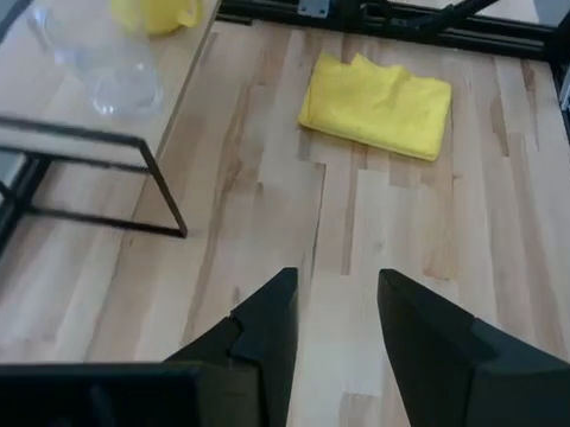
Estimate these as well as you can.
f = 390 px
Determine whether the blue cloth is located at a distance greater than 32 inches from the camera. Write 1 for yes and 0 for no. Not in view.
Looking at this photo, what's the depth of the surface at (228,142)? 22.8 inches.
Tell me the distance from the viewpoint to the yellow cloth. 24.8 inches.
